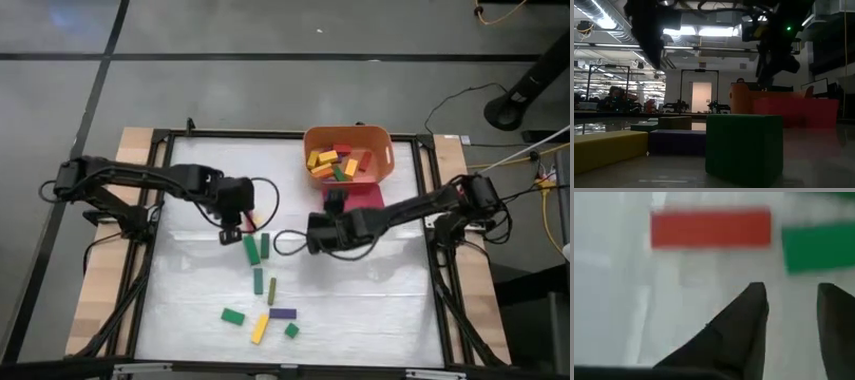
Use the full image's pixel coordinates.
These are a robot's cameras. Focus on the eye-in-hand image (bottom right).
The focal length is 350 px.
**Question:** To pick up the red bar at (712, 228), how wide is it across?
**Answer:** 2.6 centimetres.

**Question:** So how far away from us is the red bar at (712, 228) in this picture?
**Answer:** 22.5 centimetres.

